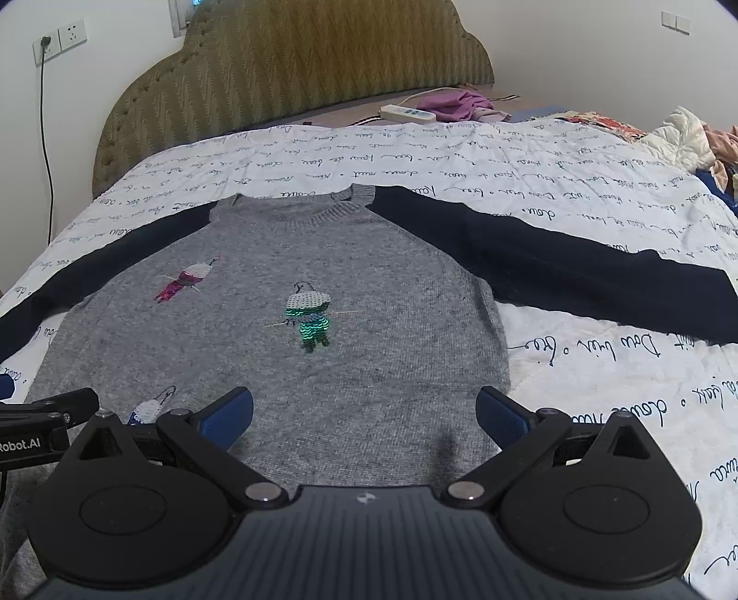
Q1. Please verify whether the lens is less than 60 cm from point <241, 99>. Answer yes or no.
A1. No

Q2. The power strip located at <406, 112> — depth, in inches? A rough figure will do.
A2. 35 in

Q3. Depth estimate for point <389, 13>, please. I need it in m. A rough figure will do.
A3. 1.06 m

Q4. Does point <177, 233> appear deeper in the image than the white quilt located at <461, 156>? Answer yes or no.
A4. No

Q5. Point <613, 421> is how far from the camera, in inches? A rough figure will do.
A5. 3 in

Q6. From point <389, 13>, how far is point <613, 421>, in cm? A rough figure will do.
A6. 161 cm

